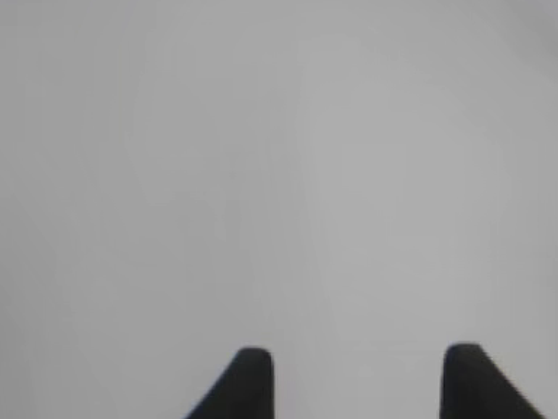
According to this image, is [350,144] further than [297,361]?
Yes

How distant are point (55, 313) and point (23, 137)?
0.159 m

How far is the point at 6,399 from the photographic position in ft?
1.309

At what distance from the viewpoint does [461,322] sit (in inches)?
15.85

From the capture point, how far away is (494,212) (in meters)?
0.451

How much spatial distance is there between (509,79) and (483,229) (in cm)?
15.2

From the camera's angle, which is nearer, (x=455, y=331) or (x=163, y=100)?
(x=455, y=331)

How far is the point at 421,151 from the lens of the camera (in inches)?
19.39

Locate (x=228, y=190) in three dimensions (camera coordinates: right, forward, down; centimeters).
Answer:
(-3.4, 48.3, -1.3)

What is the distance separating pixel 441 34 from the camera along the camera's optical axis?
1.884 ft

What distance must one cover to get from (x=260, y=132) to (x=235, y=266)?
0.117m

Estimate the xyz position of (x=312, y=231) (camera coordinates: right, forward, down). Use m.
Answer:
(0.021, 0.455, 0.014)

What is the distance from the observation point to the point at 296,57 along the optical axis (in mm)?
569

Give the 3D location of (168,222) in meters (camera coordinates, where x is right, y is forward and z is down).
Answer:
(-0.071, 0.469, 0.008)

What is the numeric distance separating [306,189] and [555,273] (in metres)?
0.168

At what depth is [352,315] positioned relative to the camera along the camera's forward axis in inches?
16.25

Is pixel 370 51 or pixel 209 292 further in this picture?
pixel 370 51

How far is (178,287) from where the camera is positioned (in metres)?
0.436

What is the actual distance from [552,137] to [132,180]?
29.4 cm

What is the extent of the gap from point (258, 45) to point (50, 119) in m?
0.170

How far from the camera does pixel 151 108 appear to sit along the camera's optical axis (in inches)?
21.36
